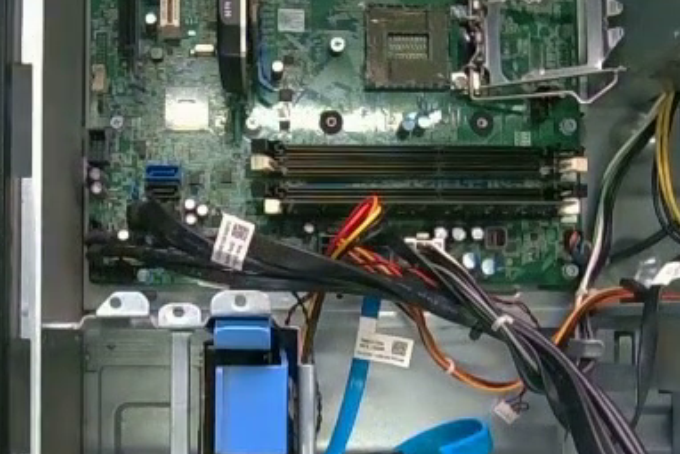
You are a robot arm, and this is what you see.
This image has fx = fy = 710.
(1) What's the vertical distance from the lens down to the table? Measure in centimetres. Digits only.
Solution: 36.2
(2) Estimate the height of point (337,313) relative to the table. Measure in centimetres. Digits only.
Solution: 0.0
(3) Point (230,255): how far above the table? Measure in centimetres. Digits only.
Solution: 8.6
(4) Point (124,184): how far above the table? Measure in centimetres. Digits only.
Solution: 1.7
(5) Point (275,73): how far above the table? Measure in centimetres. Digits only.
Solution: 2.2
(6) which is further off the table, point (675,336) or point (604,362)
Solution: point (675,336)
